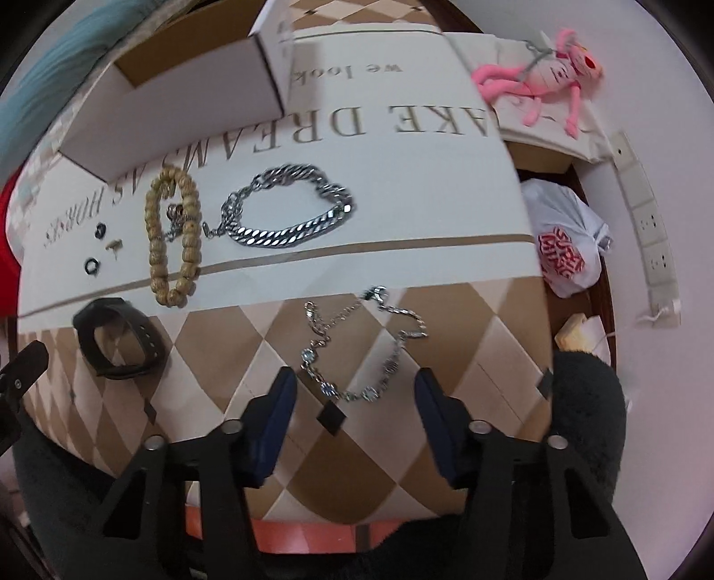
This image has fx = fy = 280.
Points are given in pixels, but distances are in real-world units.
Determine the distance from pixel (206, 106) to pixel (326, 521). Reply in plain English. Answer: They're about 26.1 cm apart.
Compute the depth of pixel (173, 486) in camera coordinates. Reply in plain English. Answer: About 5.3 cm.
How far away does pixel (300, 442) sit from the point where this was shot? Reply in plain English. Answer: Around 12.8 cm.
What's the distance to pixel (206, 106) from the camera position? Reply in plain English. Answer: Roughly 12.1 cm.
